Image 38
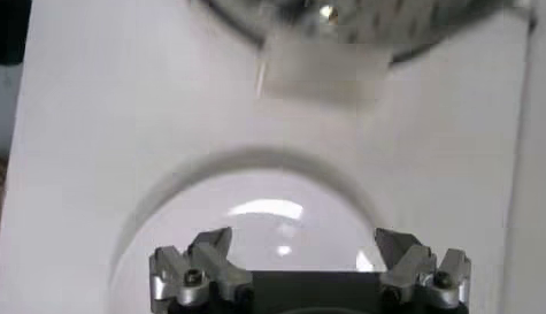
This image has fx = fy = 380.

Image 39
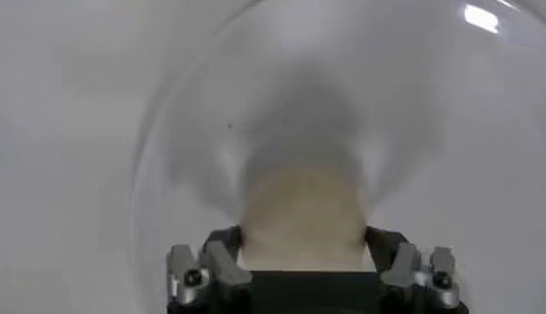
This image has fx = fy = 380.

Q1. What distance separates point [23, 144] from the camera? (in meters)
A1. 0.243 m

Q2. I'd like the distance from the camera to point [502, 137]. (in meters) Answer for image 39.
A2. 0.243 m

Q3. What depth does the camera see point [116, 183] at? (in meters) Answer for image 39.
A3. 0.245 m

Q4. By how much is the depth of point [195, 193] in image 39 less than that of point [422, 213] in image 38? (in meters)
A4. 0.224 m

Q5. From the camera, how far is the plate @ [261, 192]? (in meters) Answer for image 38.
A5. 0.417 m

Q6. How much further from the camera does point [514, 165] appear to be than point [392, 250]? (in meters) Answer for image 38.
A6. 0.276 m

